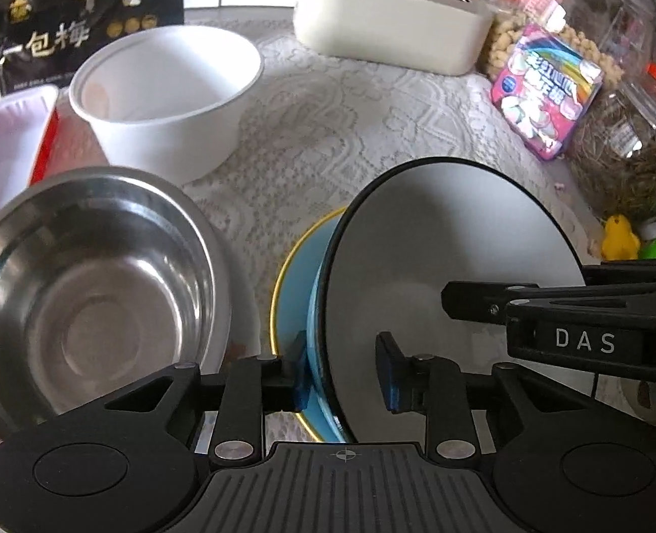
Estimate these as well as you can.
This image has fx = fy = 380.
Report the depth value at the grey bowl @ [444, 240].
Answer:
around 0.167 m
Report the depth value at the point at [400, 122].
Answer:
around 0.355 m
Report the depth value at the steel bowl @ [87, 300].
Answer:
around 0.201 m
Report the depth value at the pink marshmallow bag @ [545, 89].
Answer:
around 0.353 m
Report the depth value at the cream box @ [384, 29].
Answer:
around 0.366 m
